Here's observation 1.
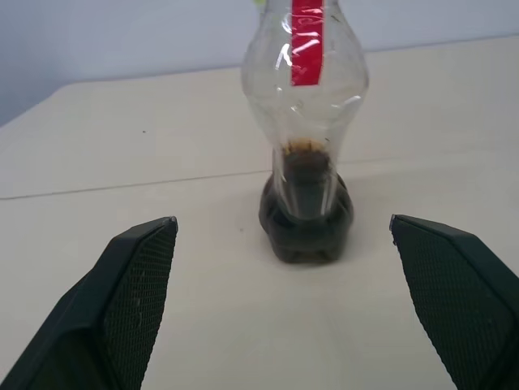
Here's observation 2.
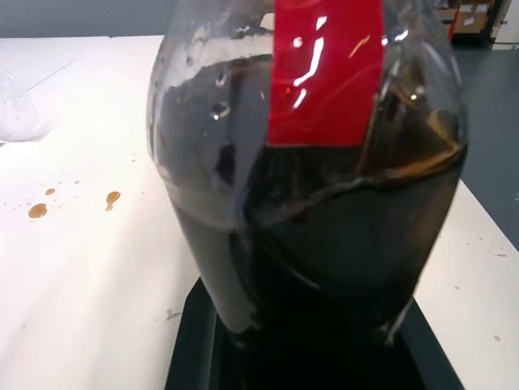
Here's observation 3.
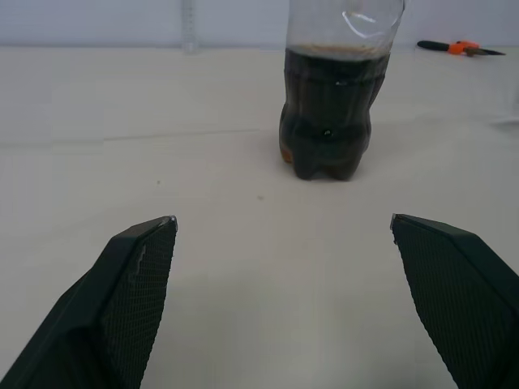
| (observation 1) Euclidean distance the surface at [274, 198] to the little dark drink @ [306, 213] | 0.020 metres |
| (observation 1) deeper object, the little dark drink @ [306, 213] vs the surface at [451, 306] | The little dark drink @ [306, 213] |
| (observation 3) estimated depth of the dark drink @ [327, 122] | 0.201 metres |
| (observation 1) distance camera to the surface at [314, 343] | 0.148 metres |
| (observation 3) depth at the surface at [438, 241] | 0.078 metres |
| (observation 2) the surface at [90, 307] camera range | 0.151 metres |
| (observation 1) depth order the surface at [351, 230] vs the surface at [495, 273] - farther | The surface at [351, 230] |
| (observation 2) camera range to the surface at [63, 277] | 0.166 metres |
